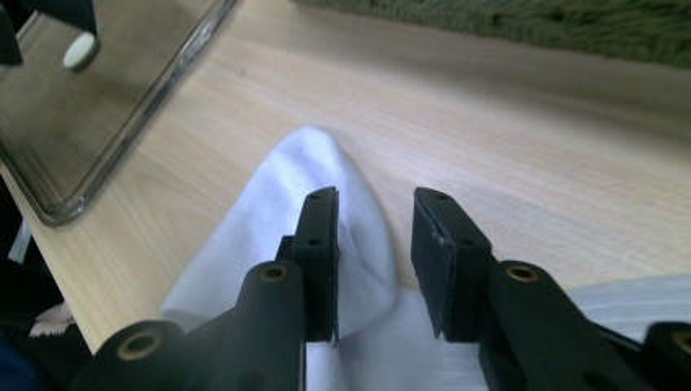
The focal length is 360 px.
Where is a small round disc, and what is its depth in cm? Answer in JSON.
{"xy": [82, 49], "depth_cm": 28.8}
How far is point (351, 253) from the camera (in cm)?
10.0
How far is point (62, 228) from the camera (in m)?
0.209
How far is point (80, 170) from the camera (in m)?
0.221
